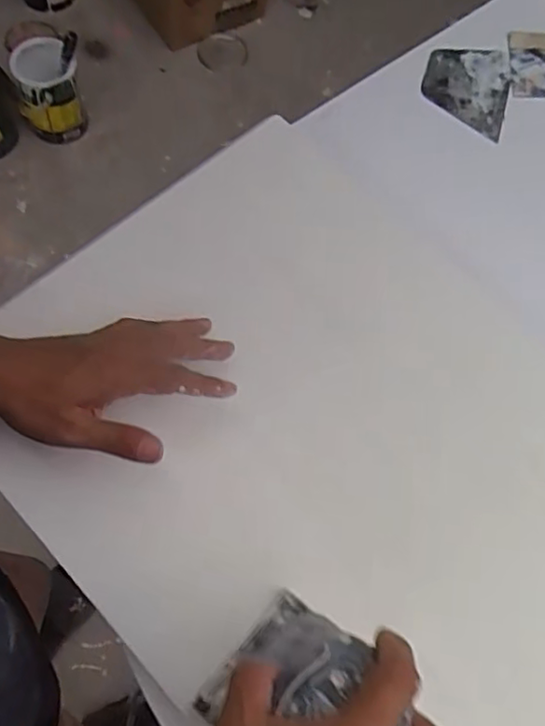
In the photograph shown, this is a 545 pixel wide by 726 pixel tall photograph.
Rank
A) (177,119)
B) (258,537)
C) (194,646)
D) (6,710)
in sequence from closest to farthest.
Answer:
(6,710)
(194,646)
(258,537)
(177,119)

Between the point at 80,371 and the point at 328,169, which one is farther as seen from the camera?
the point at 328,169

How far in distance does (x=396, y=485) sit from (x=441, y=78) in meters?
0.490

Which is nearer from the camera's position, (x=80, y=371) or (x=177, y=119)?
(x=80, y=371)

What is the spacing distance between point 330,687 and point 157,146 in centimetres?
158.0

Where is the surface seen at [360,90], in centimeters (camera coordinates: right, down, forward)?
(10.0, -31.2, 71.4)

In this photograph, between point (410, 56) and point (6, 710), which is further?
point (410, 56)

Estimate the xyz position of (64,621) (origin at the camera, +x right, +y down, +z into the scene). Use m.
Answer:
(-0.412, 0.512, 1.180)

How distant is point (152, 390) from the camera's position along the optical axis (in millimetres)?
430

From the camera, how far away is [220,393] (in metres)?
0.452

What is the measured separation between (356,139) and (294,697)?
0.581 metres

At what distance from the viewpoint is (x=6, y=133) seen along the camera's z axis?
5.213ft

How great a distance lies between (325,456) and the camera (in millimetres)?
519

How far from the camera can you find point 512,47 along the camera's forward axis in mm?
749

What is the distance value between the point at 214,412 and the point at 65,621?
885 mm

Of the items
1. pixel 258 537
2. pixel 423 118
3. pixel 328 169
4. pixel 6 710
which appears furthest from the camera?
pixel 423 118

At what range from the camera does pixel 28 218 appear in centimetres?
155.2

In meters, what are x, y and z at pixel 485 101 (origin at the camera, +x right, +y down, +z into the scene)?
(0.244, -0.300, 0.722)

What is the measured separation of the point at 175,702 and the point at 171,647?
3.5 centimetres

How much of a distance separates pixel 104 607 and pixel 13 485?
0.115 metres

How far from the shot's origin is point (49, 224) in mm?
1562

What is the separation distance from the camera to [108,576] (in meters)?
0.440

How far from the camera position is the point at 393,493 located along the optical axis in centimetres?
51.1
